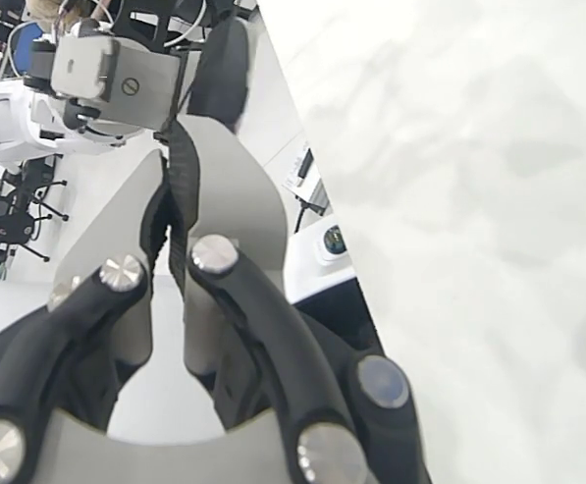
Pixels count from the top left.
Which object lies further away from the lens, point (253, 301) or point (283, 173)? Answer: Point (283, 173) is further away.
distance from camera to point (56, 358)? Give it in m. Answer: Maybe 0.067 meters.
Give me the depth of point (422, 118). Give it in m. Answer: Roughly 0.292 meters from the viewpoint.
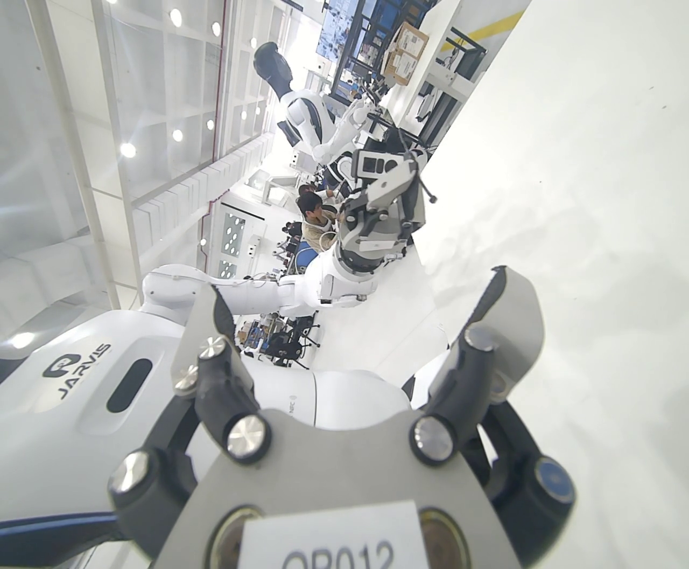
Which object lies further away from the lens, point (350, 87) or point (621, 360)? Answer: Point (350, 87) is further away.
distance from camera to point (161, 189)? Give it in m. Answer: Maybe 4.429 meters.
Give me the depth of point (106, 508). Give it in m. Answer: Roughly 0.268 meters from the viewpoint.
